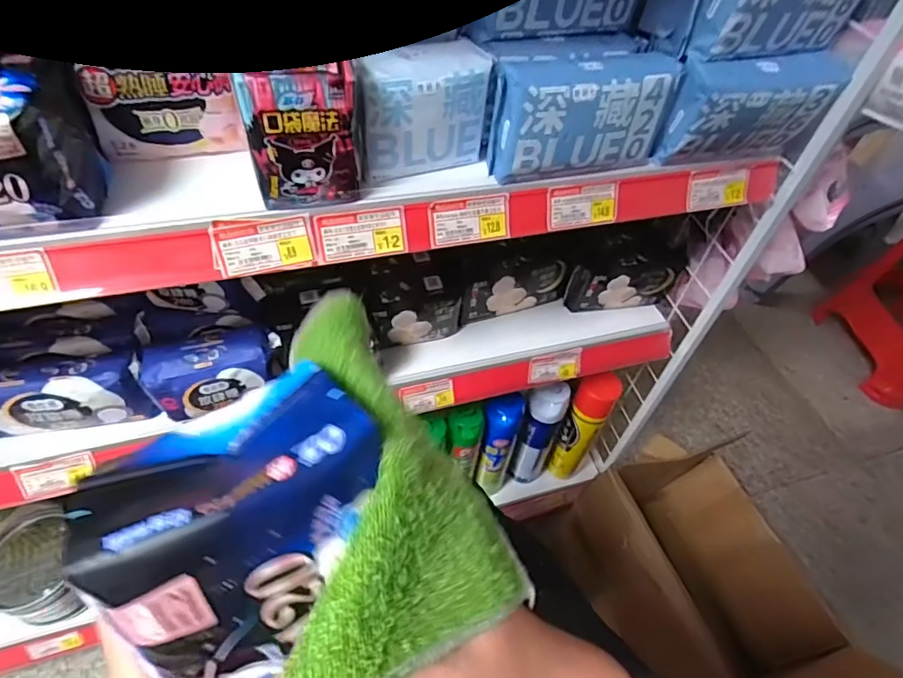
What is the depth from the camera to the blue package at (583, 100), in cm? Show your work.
Opposite edges: (492, 91), (674, 91)
Physical size parallel to the image plane ≈ 16.2 cm
Apparent size = 674 - 492 = 182 px
Focal length ≈ 510 px
Distance from the camera = focal length * physical size / apparent size = 510 * 16.2 / 182 = 45.4 cm
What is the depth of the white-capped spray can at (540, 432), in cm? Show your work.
Opposite edges: (553, 383), (528, 483)
Physical size parallel to the image plane ≈ 18.1 cm
Apparent size = sqrt((553 - 528)^2 + (483 - 383)^2) = 103 px
Distance from the camera = focal length * physical size / apparent size = 510 * 18.1 / 103 = 89.6 cm
